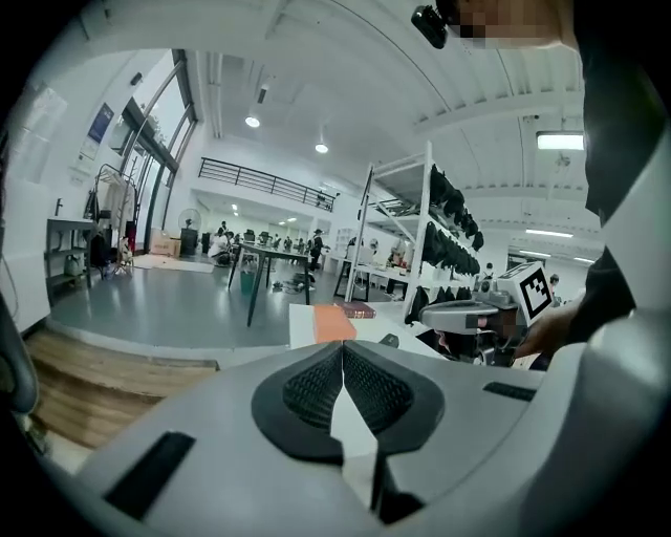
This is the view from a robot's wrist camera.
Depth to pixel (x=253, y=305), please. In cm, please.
It's about 134.6 cm away.

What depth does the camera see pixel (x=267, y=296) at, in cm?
Its depth is about 222.3 cm.

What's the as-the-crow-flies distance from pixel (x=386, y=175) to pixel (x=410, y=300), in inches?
Just about 41.9 in.

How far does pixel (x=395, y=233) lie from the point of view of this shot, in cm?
Somewhere near 167.4 cm.

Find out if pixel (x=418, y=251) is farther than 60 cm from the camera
Yep

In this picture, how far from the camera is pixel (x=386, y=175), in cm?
Roughly 124.6 cm.

